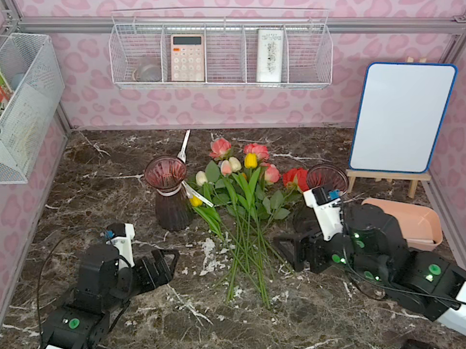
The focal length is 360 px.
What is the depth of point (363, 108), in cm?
93.1
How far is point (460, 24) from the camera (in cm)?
96.0
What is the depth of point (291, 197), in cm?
102.0
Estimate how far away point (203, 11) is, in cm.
97.1
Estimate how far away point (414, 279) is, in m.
0.501
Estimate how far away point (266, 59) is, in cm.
94.7
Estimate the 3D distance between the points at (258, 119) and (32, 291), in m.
0.839
